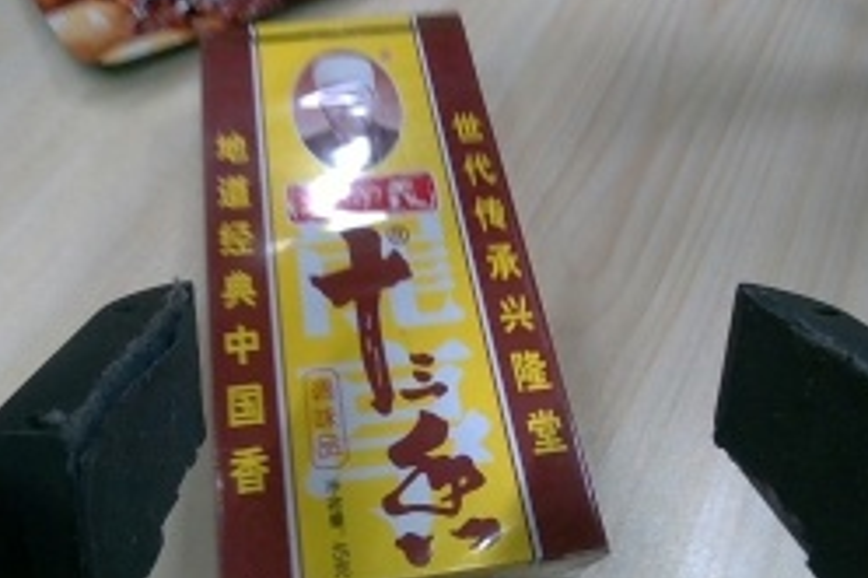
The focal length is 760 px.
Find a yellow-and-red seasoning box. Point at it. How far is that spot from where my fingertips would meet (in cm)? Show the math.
Where the fingertips would meet: pixel (460, 334), depth ≈ 11.4 cm
Yellow-and-red seasoning box: pixel (404, 478), depth ≈ 11.8 cm
Ahead = object depth - fingertip depth = 11.8 - 11.4 = 0.4 cm
Right of the fingertips ≈ -0.8 cm
Down from the fingertips ≈ 2.3 cm
Distance = √(ahead² + right² + down²) = √(0.4² + (-0.8)² + 2.3²) = 2.5 cm
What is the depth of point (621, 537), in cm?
13.9
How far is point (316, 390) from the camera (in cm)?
12.5
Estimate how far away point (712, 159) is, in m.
0.186
